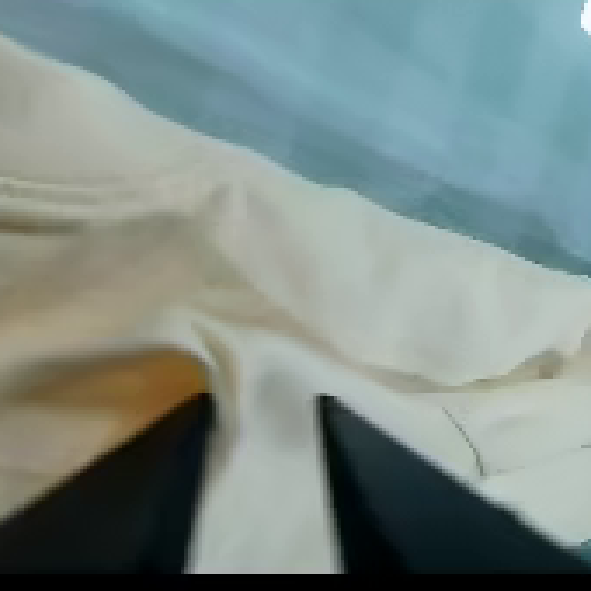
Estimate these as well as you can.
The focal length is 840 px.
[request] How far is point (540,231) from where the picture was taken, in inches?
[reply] ~15.0 inches
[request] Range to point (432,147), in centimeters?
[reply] ~30.1 centimeters
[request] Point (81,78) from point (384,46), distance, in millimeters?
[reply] ~113 millimeters
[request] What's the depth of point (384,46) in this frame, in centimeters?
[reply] ~26.7 centimeters
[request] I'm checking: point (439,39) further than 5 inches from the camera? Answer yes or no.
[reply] yes
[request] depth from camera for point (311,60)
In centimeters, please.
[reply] ~24.5 centimeters
